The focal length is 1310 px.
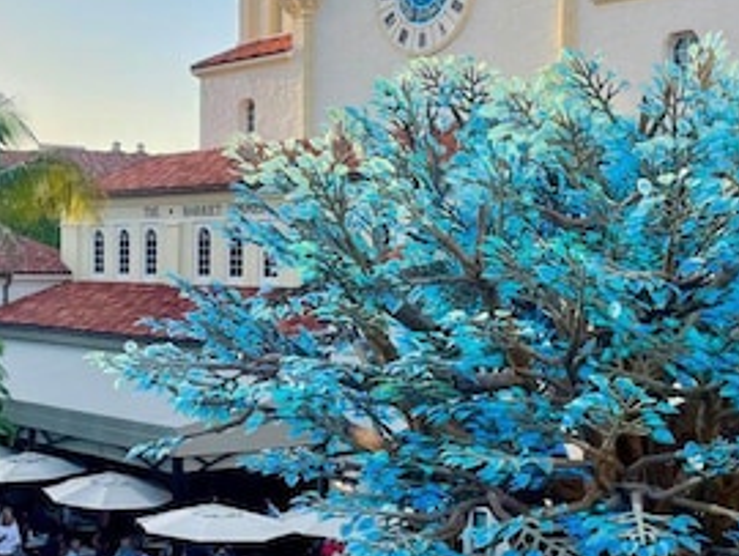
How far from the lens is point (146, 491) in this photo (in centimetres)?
2330

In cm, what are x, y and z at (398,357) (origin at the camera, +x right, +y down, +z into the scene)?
(23, 68, 1133)

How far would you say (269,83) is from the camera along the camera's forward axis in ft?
120

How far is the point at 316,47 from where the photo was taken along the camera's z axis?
3451cm

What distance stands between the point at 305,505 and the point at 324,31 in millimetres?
24753

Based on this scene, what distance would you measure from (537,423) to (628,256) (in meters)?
1.40

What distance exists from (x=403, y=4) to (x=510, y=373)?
23461mm

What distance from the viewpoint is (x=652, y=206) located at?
959cm

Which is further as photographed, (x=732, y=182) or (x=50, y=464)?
(x=50, y=464)

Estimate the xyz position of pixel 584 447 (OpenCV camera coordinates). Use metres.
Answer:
(1.58, 1.27, 10.12)

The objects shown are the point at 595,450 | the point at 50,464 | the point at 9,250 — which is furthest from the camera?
the point at 50,464

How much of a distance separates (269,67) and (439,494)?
1056 inches

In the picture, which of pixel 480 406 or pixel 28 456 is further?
pixel 28 456

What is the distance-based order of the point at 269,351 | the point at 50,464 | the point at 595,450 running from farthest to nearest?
1. the point at 50,464
2. the point at 269,351
3. the point at 595,450

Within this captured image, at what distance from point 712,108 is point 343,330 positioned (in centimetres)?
366

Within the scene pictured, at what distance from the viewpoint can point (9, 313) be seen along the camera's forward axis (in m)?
34.3

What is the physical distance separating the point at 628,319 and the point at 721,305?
0.92 metres

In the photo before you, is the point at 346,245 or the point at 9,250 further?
the point at 9,250

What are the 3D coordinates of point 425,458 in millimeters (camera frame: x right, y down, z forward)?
(439, 1464, 10762)

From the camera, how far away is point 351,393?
10874mm

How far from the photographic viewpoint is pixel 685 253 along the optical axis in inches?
384

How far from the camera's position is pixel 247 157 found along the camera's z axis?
550 inches

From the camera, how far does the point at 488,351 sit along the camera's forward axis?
10297mm
